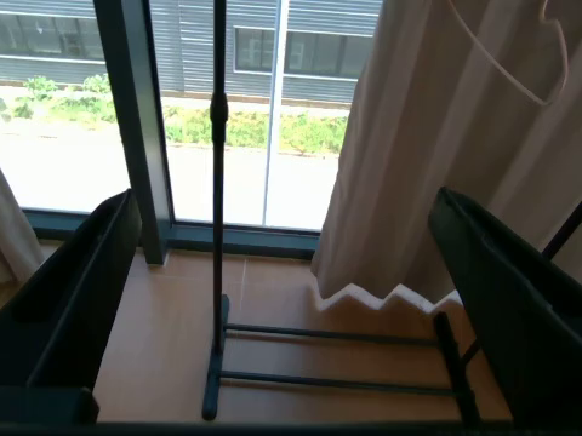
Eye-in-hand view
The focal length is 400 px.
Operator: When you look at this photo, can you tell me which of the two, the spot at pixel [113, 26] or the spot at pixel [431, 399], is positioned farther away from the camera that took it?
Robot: spot at pixel [431, 399]
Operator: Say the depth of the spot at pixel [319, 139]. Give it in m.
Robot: 1.34
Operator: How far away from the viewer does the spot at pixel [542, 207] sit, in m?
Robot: 1.20
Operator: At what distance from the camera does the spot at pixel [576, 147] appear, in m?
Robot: 1.07
